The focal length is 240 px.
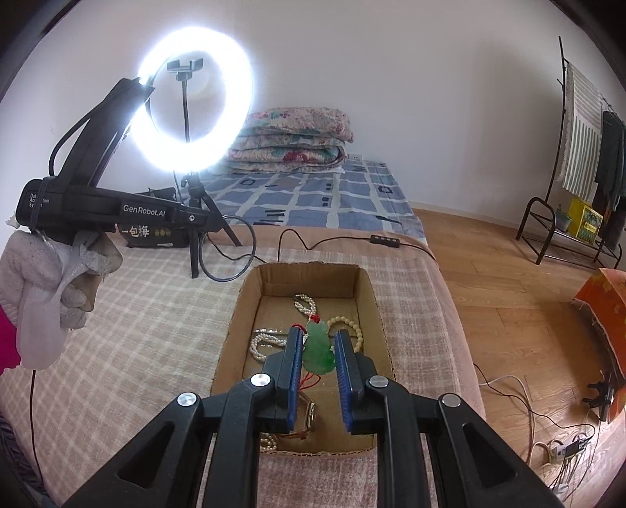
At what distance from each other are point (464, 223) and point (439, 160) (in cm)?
47.4

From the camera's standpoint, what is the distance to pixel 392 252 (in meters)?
0.508

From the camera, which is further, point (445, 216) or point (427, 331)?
point (445, 216)

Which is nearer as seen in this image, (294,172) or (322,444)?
(322,444)

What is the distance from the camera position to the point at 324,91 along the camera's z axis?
119.6 cm

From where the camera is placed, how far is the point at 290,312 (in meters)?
0.360

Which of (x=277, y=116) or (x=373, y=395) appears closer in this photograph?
(x=373, y=395)

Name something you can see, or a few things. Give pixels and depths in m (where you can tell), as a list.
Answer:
- lit ring light [196,98]
- green gourd-shaped pendant [319,348]: 0.117 m
- bead bracelet [348,322]

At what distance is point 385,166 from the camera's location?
1290 millimetres

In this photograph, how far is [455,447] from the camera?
41mm

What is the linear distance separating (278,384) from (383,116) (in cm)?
161.8

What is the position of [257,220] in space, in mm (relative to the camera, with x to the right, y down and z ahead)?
(-164, -145, 668)

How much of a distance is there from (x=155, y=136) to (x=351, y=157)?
1.342 meters

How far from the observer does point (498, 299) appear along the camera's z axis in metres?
0.846

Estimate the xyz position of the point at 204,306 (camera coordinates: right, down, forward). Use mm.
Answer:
(-186, 59, 375)

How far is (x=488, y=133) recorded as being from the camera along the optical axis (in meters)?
1.127

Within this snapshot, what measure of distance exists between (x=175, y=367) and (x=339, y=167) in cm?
114.7

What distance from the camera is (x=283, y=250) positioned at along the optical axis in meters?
0.507
